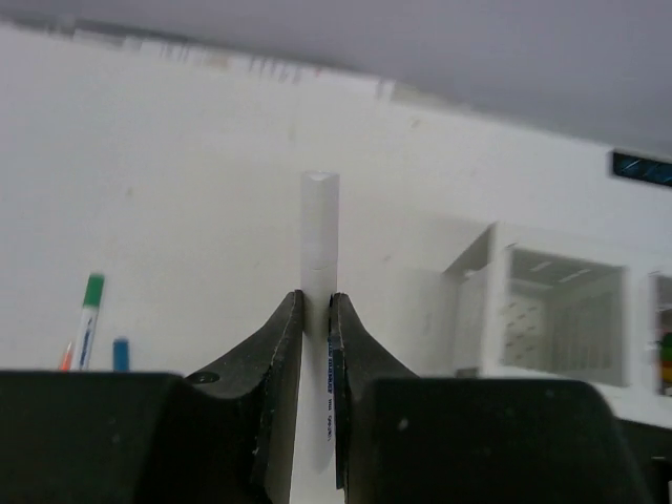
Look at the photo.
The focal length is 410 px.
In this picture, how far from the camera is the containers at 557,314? I'd say 32.8 centimeters.
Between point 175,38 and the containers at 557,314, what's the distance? Just about 50.7 centimeters.
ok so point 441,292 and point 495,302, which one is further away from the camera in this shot The more distant is point 441,292.
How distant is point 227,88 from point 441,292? Best guess: 31.6 centimeters.
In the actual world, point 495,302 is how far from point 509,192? Just about 20.8 centimeters.
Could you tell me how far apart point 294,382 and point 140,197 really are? Somewhere around 36.1 centimeters.
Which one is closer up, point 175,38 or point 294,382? Point 294,382 sits closer.
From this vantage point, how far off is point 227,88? Maybe 45.0 centimeters.
